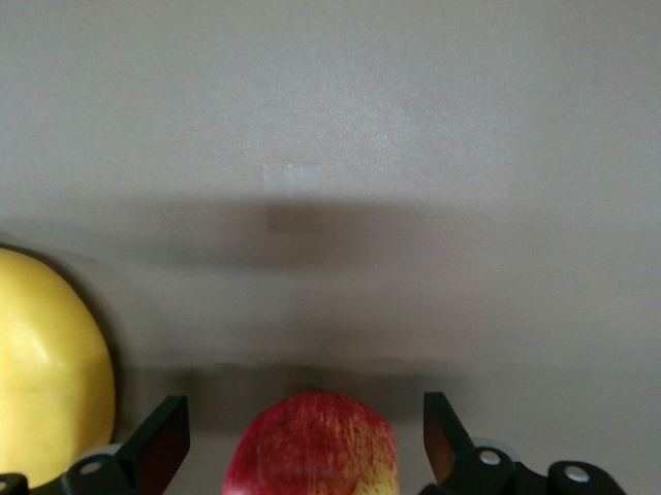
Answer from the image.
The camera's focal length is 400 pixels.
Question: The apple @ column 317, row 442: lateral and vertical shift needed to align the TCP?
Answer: Right: 0.2 inches, then down: 0.3 inches.

